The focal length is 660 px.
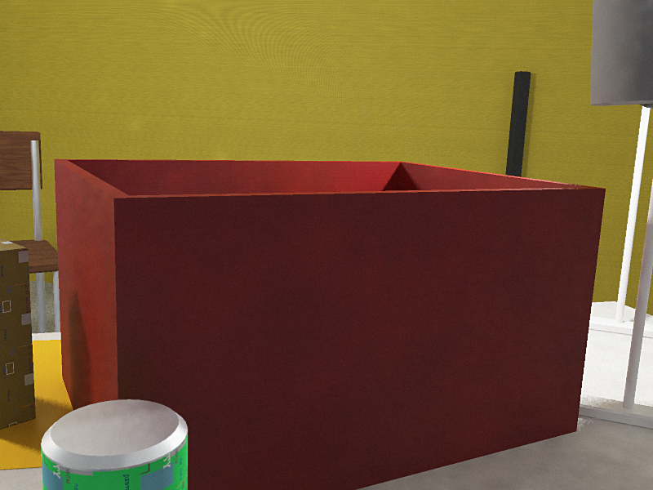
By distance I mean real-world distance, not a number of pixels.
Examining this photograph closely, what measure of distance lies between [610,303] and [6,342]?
869 millimetres

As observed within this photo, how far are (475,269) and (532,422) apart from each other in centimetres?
16.0

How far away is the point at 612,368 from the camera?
0.756 m

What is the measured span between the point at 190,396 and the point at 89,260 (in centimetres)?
12.7

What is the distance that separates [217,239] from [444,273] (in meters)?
0.179

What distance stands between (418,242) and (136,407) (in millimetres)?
229

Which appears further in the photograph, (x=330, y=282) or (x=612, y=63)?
(x=612, y=63)

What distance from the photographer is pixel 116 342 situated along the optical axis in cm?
38.3

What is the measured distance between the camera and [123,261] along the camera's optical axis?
1.229 ft

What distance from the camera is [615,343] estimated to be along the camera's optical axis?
0.846m

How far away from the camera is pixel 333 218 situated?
434mm

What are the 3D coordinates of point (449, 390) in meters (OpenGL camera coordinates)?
(0.096, -0.113, -0.511)

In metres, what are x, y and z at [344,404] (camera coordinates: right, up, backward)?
(0.012, -0.113, -0.466)

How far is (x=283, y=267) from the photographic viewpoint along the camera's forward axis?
423 mm

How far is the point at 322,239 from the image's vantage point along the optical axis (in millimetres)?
433

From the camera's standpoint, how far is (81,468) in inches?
11.06

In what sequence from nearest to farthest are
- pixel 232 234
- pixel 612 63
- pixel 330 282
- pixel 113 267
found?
pixel 113 267 < pixel 232 234 < pixel 330 282 < pixel 612 63

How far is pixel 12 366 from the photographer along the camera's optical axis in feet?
1.813

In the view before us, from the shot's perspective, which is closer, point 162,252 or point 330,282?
point 162,252

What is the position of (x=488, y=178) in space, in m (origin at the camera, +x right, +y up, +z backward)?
(0.163, 0.067, -0.663)

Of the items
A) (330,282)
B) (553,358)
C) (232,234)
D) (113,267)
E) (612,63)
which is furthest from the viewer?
(612,63)

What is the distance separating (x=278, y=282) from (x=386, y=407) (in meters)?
0.136
